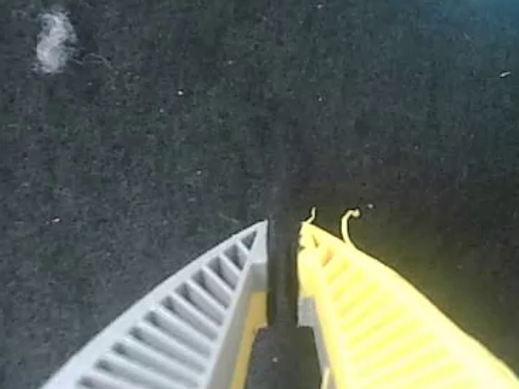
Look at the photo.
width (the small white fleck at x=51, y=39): 0.5 inches
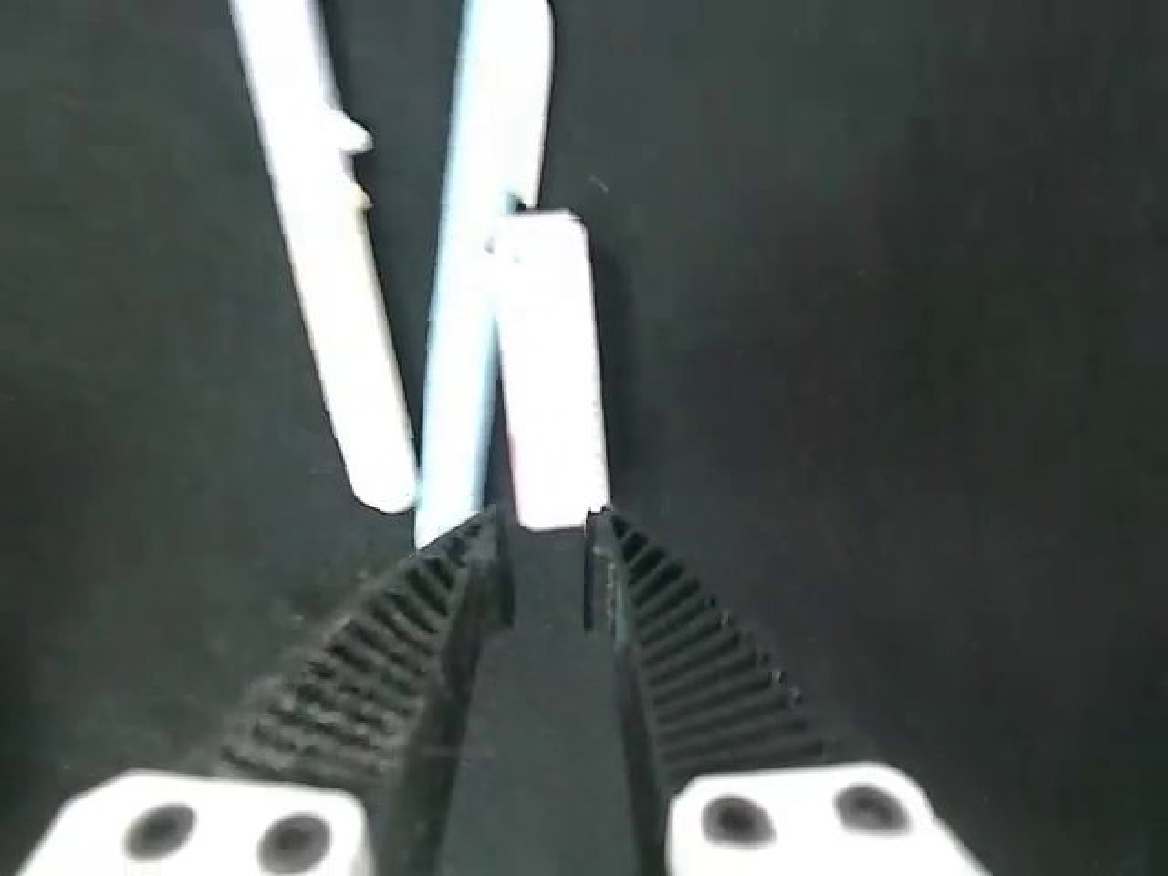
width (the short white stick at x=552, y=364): 0.7 inches
